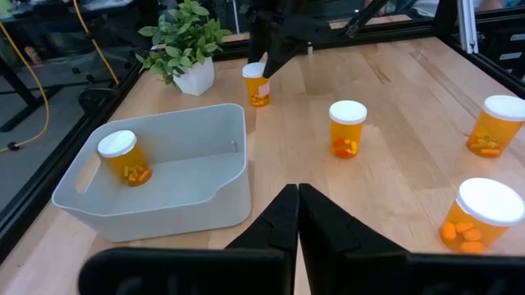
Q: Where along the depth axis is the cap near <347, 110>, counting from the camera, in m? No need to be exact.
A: Somewhere near 0.33 metres.
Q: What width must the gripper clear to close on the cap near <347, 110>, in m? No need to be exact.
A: Roughly 0.05 metres.
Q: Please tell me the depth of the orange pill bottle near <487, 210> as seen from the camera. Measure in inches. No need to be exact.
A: It's roughly 8 inches from the lens.
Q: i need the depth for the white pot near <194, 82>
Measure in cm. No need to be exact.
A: 50 centimetres.
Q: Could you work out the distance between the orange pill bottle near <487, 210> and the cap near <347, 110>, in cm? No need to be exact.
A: It's about 17 centimetres.
